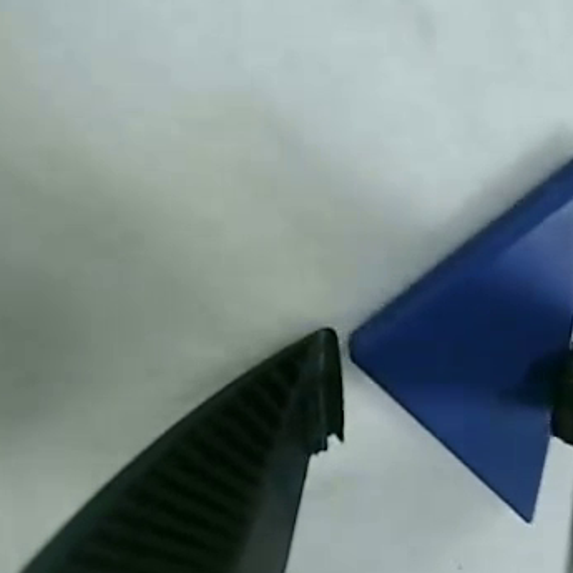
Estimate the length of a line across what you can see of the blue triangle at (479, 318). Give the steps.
Real span: about 3.4 cm
Edge pixels: (393, 300), (570, 338)
Span in the image = sqrt((570 - 393)^2 + (338 - 300)^2) = 181 px
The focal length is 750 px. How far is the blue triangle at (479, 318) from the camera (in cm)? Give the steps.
Distance from the camera = focal length * real span / span in the image = 750 * 3.4 / 181 = 14.1 cm
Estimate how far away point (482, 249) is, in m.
0.14
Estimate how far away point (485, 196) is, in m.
0.14
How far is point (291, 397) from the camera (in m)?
0.12
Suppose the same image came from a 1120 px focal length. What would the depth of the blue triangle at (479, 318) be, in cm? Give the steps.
Distance from the camera = focal length * real span / span in the image = 1120 * 3.4 / 181 = 21.0 cm
